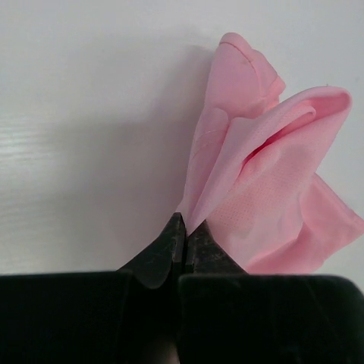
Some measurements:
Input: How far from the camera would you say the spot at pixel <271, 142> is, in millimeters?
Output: 147 millimeters
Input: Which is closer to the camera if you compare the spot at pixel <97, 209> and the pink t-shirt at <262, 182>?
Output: The pink t-shirt at <262, 182>
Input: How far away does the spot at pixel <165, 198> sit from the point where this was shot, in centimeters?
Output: 25.3 centimeters
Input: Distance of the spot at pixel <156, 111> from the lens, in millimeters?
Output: 241 millimeters
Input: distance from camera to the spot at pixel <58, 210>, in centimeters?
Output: 22.7 centimeters
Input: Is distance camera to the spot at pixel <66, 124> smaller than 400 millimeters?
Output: Yes
